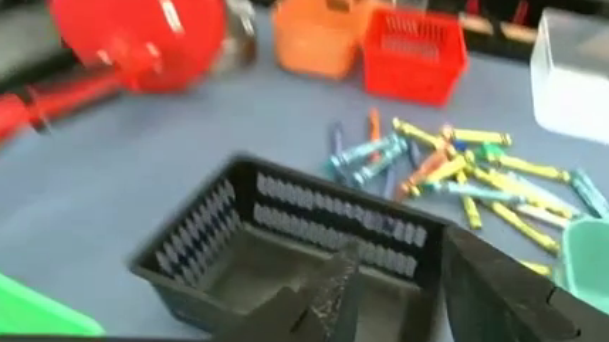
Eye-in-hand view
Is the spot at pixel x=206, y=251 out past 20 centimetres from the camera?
yes

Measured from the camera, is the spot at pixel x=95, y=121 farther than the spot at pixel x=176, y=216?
yes

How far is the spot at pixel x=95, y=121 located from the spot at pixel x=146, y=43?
8.4 centimetres

